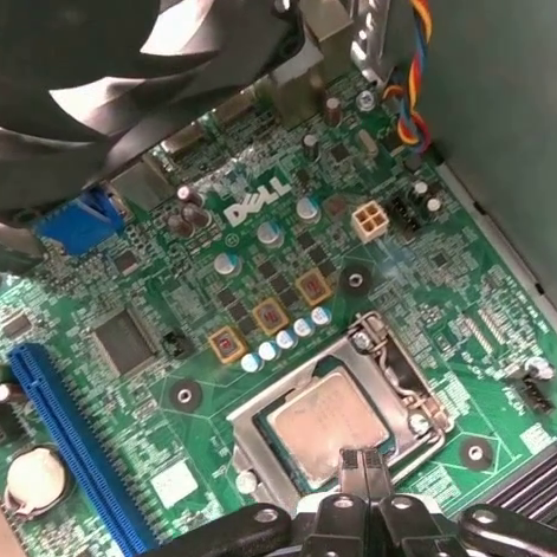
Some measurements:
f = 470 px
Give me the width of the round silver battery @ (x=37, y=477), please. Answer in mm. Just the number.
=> 24
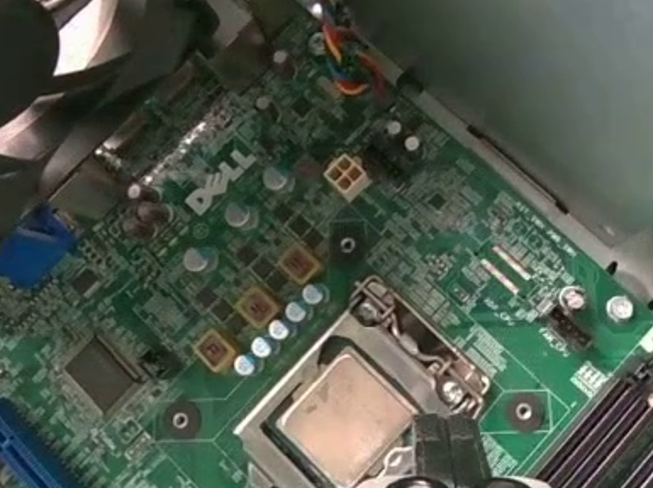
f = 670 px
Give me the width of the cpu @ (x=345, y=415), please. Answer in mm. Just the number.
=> 32
